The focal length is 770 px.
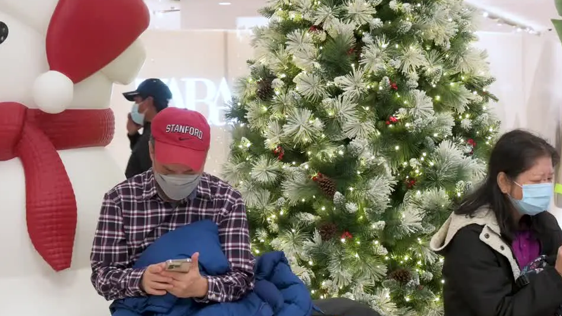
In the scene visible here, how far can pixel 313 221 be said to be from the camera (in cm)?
377

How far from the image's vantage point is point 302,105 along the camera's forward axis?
12.5ft

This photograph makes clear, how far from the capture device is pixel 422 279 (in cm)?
380

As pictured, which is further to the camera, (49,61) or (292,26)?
(292,26)

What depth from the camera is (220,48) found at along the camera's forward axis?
6.92m

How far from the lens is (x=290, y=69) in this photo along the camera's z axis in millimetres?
3943

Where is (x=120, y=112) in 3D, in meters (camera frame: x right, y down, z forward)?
(-1.47, -0.42, 7.03)

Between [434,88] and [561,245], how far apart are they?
1.58 meters

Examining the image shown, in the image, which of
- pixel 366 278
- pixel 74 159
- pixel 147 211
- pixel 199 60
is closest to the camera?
pixel 147 211

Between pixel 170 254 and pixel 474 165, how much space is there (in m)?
1.88

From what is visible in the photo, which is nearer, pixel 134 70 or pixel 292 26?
pixel 134 70

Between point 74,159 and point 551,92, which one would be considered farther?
point 551,92

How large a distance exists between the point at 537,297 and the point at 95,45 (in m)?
1.83

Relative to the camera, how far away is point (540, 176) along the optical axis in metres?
2.49

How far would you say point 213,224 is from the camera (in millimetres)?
2490

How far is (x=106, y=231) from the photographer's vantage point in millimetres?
2447

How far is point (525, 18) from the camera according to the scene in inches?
336

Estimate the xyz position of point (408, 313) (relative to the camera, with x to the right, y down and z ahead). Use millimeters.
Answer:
(620, 759, 3742)

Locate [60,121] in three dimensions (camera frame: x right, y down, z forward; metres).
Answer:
(-0.86, -0.14, 2.97)

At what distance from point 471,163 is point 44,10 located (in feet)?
6.82

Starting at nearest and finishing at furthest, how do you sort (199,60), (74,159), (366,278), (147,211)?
(147,211) < (74,159) < (366,278) < (199,60)

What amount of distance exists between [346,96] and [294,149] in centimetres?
41

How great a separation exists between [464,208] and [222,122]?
434 centimetres
